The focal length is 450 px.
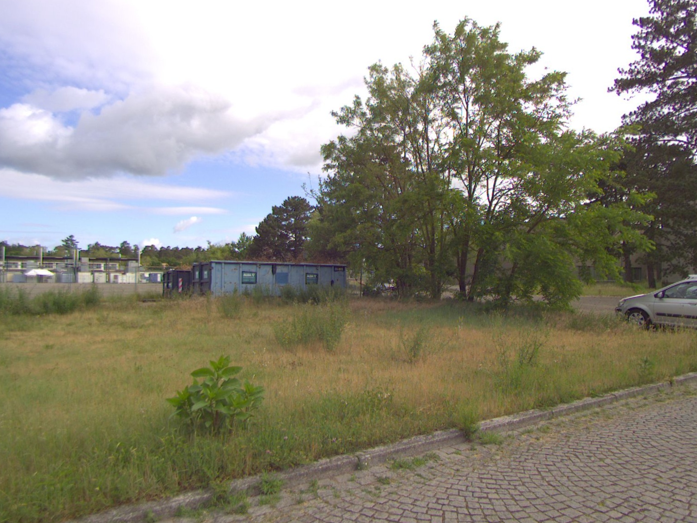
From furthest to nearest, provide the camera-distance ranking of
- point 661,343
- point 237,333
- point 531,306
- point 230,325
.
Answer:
1. point 531,306
2. point 230,325
3. point 237,333
4. point 661,343

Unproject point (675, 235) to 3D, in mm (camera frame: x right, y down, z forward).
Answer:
(39252, -2978, 54683)

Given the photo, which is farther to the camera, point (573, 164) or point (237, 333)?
point (573, 164)

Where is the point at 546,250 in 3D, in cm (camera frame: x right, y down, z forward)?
(561, -29, 1285)

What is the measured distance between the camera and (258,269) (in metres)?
19.0

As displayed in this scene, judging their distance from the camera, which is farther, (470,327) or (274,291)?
(274,291)

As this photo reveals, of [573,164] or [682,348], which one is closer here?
[682,348]

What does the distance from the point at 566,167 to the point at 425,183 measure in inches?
184

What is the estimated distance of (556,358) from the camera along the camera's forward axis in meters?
7.76

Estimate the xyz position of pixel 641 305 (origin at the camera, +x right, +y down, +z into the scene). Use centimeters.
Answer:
(795, 114, 1232)

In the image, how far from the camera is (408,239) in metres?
17.9

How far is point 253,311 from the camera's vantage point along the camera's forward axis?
13.9m

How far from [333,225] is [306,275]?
11.4ft

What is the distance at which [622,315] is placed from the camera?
12096 millimetres

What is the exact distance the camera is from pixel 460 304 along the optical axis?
14232 mm

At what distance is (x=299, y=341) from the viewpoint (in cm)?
890

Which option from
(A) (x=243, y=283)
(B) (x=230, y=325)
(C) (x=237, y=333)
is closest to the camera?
(C) (x=237, y=333)

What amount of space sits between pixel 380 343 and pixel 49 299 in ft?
34.8

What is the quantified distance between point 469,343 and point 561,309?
17.6 ft

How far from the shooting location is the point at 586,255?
13.3 meters

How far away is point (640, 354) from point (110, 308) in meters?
13.9

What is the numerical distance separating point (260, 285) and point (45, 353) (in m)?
10.9

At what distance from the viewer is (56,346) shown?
8.99m
